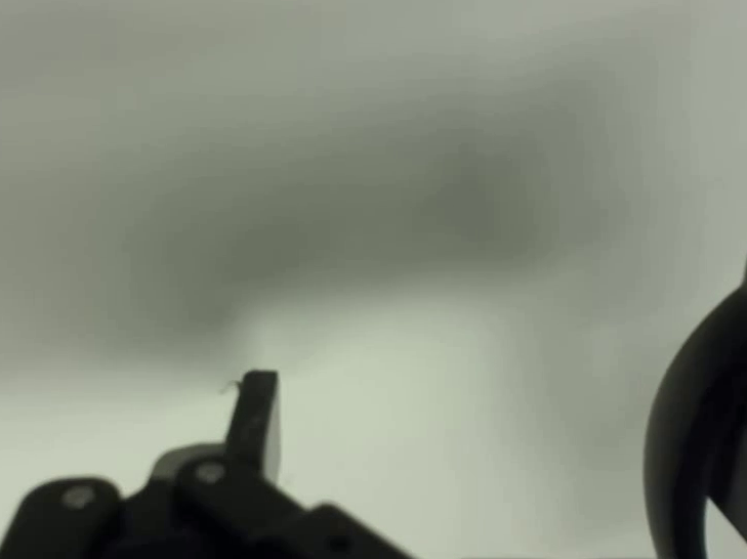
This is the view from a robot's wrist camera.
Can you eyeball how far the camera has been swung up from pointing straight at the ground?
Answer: about 22 degrees
